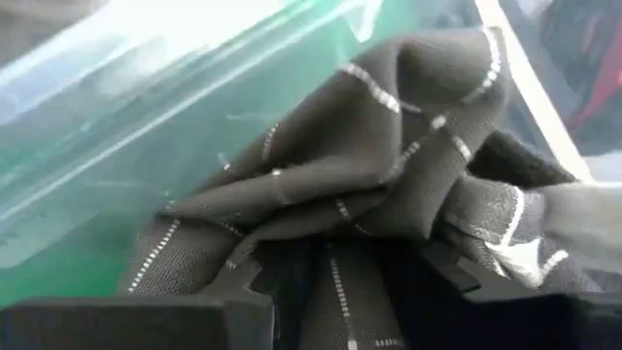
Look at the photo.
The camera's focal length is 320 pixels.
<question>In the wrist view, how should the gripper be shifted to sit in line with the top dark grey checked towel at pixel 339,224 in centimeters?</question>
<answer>left: 0.4 cm, up: 1.5 cm</answer>
